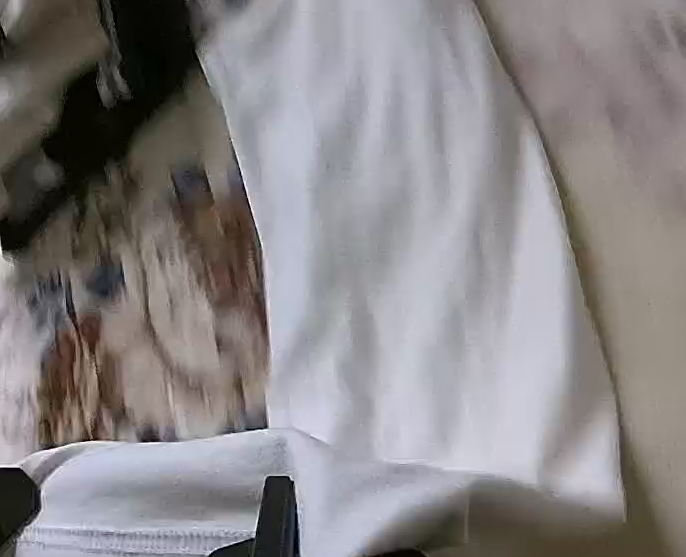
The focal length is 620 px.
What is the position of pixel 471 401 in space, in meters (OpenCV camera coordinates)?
(0.065, 0.061, 0.302)

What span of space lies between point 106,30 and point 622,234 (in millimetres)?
482

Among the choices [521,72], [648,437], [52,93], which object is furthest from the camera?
[52,93]

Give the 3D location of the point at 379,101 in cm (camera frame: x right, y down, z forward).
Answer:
(2.3, -10.8, 36.4)

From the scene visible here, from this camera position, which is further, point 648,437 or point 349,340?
point 349,340

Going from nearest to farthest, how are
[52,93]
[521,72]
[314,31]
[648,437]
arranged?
1. [648,437]
2. [521,72]
3. [314,31]
4. [52,93]

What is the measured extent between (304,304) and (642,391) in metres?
0.20

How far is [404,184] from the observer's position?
0.35 meters

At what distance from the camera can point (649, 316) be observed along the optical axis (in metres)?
0.26

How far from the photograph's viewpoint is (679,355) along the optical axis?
0.25m

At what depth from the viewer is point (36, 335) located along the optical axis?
58.5 centimetres

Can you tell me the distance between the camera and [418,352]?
326 mm

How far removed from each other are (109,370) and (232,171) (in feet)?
0.66

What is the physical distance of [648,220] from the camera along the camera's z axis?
0.27m

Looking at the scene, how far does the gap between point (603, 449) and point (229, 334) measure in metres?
0.26

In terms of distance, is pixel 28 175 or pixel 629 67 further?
pixel 28 175

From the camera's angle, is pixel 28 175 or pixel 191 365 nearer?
pixel 191 365

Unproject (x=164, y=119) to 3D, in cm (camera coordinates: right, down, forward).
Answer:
(-15.9, -14.6, 52.9)

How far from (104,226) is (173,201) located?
10.0 centimetres

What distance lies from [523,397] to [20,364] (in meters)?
0.54

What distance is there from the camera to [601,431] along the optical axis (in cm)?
26.1

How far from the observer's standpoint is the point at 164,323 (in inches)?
18.33

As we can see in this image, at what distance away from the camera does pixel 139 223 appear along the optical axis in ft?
1.69
